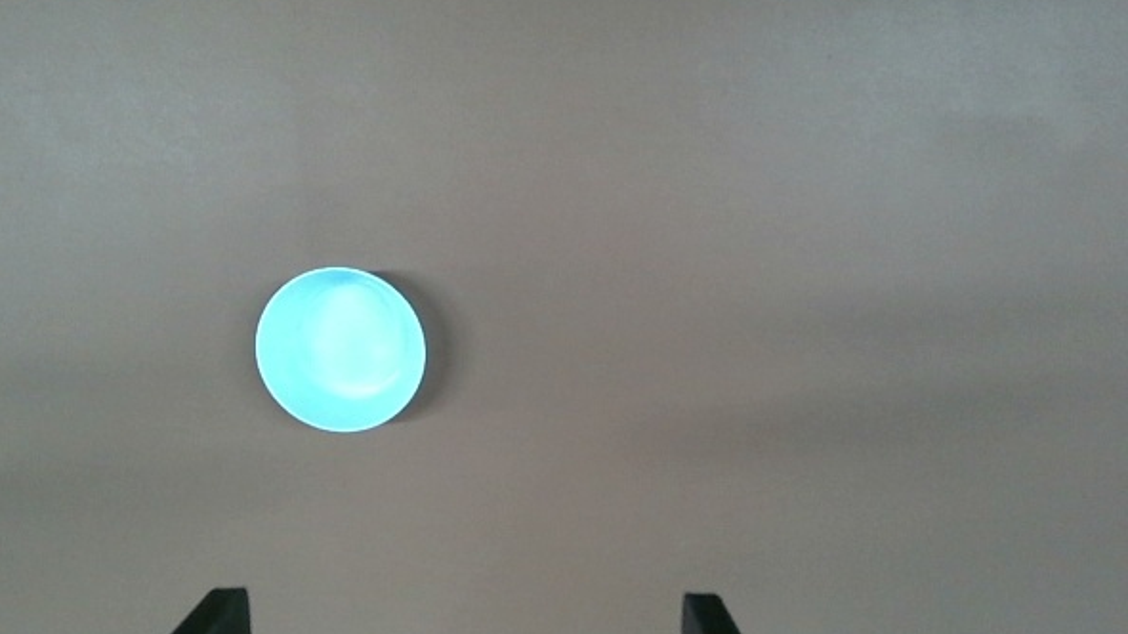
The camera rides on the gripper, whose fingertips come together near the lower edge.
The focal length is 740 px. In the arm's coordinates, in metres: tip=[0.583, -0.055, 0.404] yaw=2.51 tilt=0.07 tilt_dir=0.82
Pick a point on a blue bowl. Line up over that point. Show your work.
Blue bowl: at (340, 352)
Going straight down, the gripper lands at: (506, 323)
Offset right in the image ≈ -0.127 m
Offset up in the image ≈ -0.021 m
Image right, in the arm's axes = (cos(yaw), sin(yaw)) = (cos(2.51), sin(2.51)) = (-0.807, 0.590)
Image up, in the arm's axes = (-sin(yaw), cos(yaw)) = (-0.590, -0.807)
Move = offset right · image right + offset up · image up = -0.127 · (-0.807, 0.590) + (-0.021) · (-0.590, -0.807) = (0.115, -0.058) m
Target = tip + move = (0.583, -0.055) + (0.115, -0.058) = (0.698, -0.113) m
Length of the move = √(0.115² + (-0.058)²) = 0.129 m
Lined up already (within 0.02 m)? 0.129 ≥ 0.02, so no
